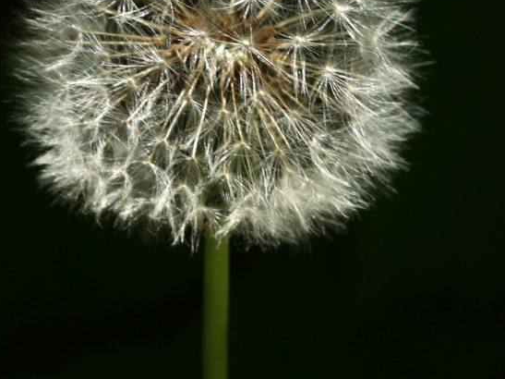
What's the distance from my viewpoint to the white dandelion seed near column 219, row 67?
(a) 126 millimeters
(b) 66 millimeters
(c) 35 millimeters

a

